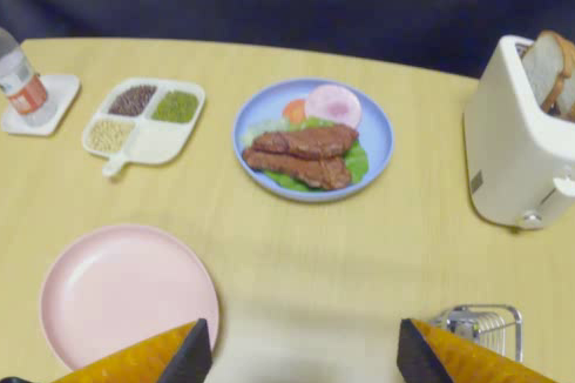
- How far away from the viewer does the bottle at pixel (19, 79) sit, in cm? A rough figure will do.
- around 40 cm
- How far away from the viewer does the blue plate at pixel (264, 108) sit, in cm? A rough figure will do.
- around 52 cm
- How far away from the viewer does the white toaster at pixel (540, 155) sit, in cm? A rough figure will do.
- around 32 cm
